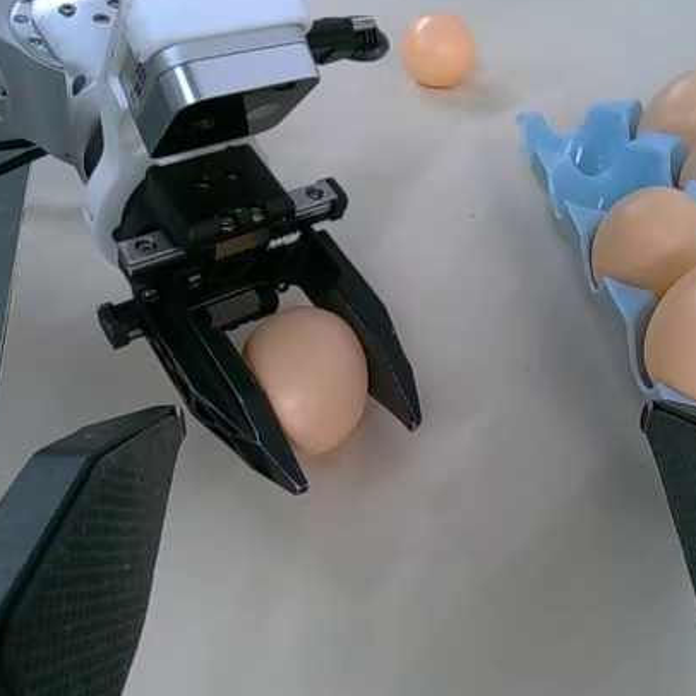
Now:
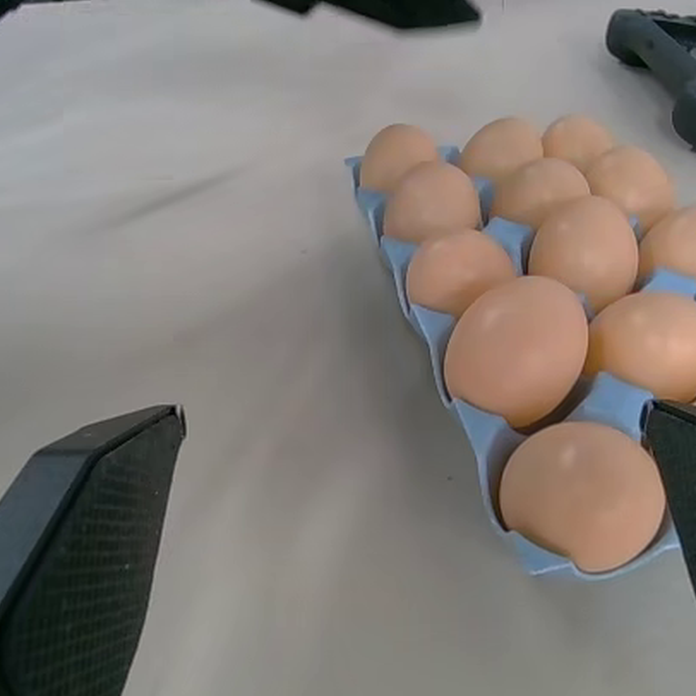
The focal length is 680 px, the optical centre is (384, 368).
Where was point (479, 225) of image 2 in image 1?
[674, 190]
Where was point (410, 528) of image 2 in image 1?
[599, 518]
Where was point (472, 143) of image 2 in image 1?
[659, 97]
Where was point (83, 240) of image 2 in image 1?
hidden
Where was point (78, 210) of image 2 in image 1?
hidden
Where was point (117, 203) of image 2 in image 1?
[283, 165]
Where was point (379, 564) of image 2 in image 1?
[568, 554]
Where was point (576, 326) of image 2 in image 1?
out of view
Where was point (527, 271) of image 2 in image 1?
out of view
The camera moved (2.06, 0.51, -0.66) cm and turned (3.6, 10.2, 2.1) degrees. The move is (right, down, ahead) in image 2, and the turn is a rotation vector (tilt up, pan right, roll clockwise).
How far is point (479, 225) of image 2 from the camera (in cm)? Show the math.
Match in image 1: (674, 190)
Lens distortion: small
Corrected for the turn = (674, 190) rotated by (-3.6, -10.2, -2.1) degrees = (531, 236)
Disparity in x = 531 − 479 = 52 px
Pixels from centre = 531 − 384 = 147 px
Depth = (focal length × move right − pixels from centre × move ahead) / disparity = (680 × 2.06 − 147 × (-0.66)) / 52 = (1400.8 − (-97.02)) / 52 = 1497.82 / 52 = 28.8 cm
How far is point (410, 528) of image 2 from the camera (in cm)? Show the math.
Match in image 1: (599, 518)
Lens distortion: small
Corrected for the turn = (599, 518) rotated by (-3.6, -10.2, -2.1) degrees = (480, 551)
Disparity in x = 480 − 410 = 70 px
Pixels from centre = 480 − 384 = 96 px
Depth = (focal length × move right − pixels from centre × move ahead) / disparity = (680 × 2.06 − 96 × (-0.66)) / 70 = (1400.8 − (-63.36)) / 70 = 1464.16 / 70 = 20.9 cm
